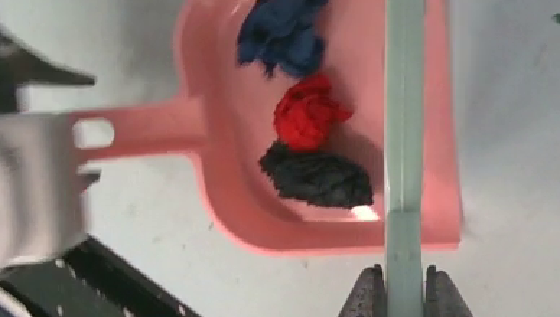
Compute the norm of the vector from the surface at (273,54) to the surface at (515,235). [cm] 14.6 cm
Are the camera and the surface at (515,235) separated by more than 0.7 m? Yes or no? No
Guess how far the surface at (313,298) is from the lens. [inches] 13.7 in
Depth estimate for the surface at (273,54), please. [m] 0.302 m
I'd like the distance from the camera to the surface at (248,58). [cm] 30.7 cm
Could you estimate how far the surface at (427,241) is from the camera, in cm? 30.7 cm
